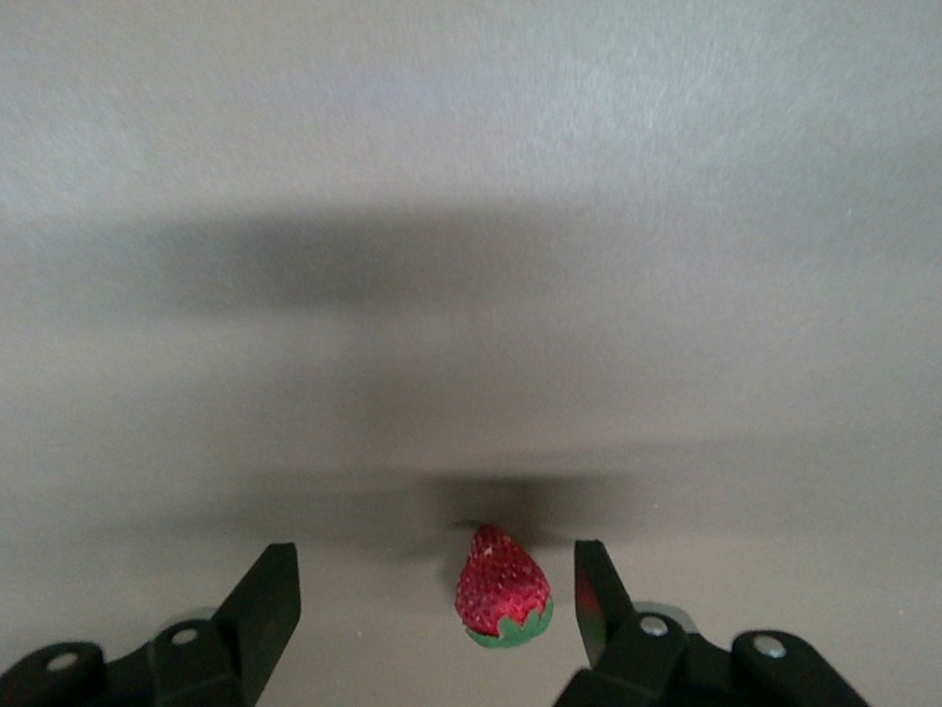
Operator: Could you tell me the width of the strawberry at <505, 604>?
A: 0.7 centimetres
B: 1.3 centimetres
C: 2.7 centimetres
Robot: C
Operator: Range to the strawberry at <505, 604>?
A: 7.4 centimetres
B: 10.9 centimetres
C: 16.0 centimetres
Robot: C
